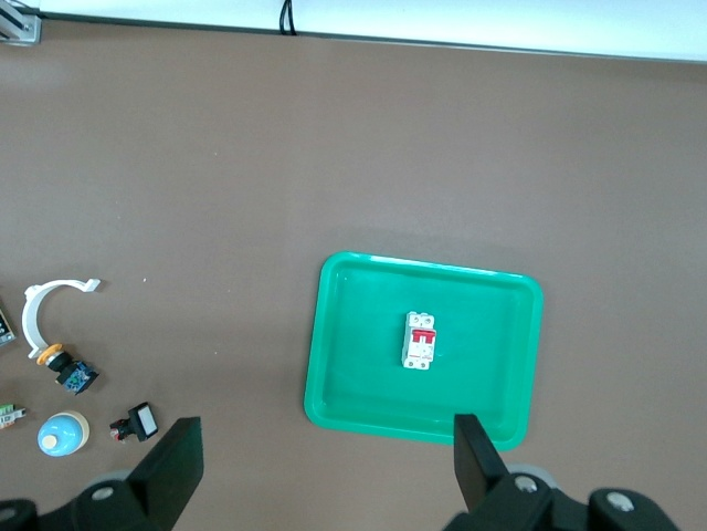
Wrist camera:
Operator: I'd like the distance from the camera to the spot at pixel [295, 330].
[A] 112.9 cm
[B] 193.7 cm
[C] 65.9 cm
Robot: C
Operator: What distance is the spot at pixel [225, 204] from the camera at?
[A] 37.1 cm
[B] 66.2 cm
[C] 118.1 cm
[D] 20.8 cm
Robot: B
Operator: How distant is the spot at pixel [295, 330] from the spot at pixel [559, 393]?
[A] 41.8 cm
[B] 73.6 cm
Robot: A
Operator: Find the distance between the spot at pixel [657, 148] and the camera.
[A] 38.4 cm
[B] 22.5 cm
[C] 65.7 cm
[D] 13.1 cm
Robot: C
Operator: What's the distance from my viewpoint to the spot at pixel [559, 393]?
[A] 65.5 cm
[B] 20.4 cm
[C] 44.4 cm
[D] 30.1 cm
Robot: A
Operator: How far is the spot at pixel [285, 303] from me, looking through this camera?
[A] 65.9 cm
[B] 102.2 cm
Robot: A
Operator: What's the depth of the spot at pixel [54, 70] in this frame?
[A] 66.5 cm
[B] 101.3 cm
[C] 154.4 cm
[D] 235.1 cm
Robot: A
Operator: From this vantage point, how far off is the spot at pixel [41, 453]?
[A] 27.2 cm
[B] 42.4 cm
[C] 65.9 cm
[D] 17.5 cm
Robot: C
